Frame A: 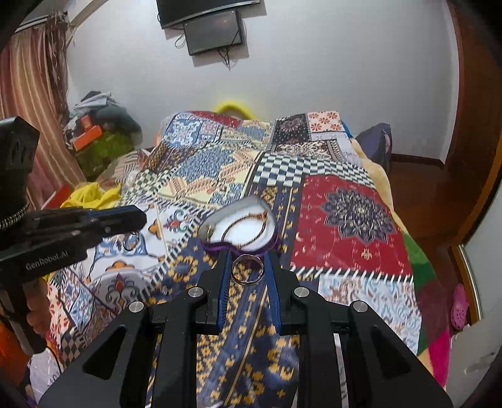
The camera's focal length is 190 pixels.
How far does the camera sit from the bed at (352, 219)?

~9.1 inches

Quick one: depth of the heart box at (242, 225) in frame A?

~9.8 inches

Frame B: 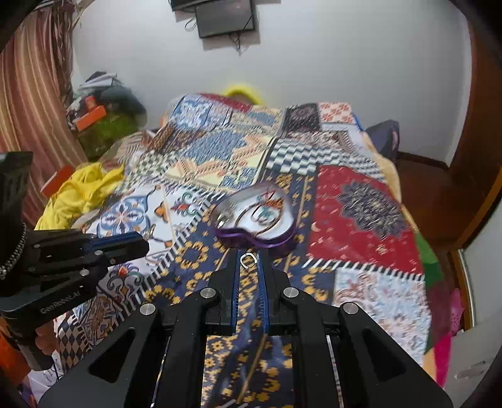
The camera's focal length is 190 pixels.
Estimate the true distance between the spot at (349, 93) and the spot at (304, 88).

~13.3 inches

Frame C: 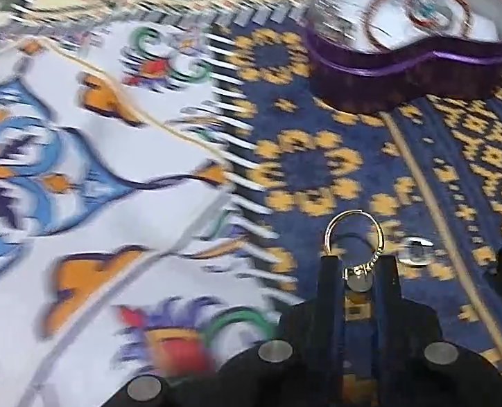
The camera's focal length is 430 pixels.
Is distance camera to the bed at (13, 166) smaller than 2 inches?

no

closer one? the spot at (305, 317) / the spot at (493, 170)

the spot at (305, 317)

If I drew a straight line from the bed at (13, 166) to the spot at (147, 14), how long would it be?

~4.6 inches

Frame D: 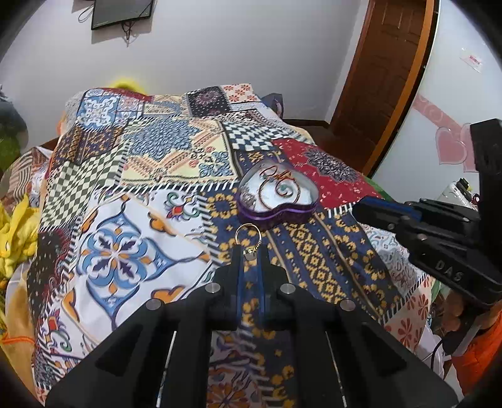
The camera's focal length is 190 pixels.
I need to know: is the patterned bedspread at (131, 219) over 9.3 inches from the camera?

no

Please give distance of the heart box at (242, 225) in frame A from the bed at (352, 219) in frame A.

~5.8 inches

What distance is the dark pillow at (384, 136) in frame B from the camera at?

~39.2 inches

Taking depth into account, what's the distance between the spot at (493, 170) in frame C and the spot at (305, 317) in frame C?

~4.2 inches

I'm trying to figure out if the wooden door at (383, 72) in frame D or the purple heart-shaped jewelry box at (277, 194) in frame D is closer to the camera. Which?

the purple heart-shaped jewelry box

